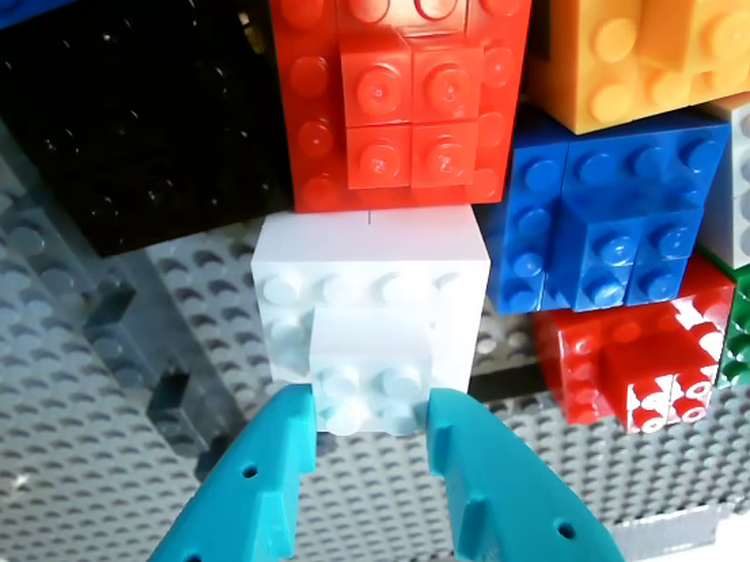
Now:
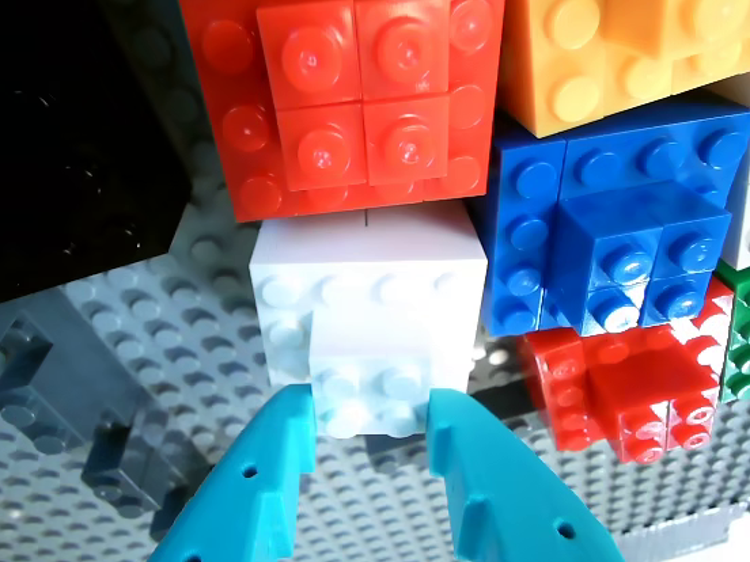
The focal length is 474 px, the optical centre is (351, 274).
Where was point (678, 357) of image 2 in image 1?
[683, 339]
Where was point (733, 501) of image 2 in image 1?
[721, 499]
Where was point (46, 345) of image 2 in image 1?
[131, 292]
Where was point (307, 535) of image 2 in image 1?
[323, 498]
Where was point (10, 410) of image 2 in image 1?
[102, 343]
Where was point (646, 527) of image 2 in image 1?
[637, 519]
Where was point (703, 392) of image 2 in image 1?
[702, 369]
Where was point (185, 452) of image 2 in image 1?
[228, 406]
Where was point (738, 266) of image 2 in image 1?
[734, 265]
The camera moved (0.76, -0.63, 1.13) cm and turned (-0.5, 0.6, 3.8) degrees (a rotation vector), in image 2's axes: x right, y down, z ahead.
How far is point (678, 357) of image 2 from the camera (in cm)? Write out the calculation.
In image 1: (683, 339)
Lens distortion: small
Corrected for the turn = (683, 339) rotated by (0.5, -0.6, -3.8) degrees = (679, 313)
Parallax in y = 313 - 357 = -44 px
Pixels from centre = 313 - 274 = 39 px
Depth = (focal length * move down - pixels from centre * move ahead) / parallax = (474 * (-0.63) - 39 * 1.13) / (-44) = (-298.62 - 44.07) / (-44) = -342.69 / (-44) = 7.8 cm
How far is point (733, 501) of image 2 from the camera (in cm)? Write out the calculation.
In image 1: (721, 499)
Lens distortion: small
Corrected for the turn = (721, 499) rotated by (0.5, -0.6, -3.8) degrees = (725, 468)
Parallax in y = 468 - 501 = -33 px
Pixels from centre = 468 - 274 = 194 px
Depth = (focal length * move down - pixels from centre * move ahead) / parallax = (474 * (-0.63) - 194 * 1.13) / (-33) = (-298.62 - 219.22) / (-33) = -517.84 / (-33) = 15.7 cm
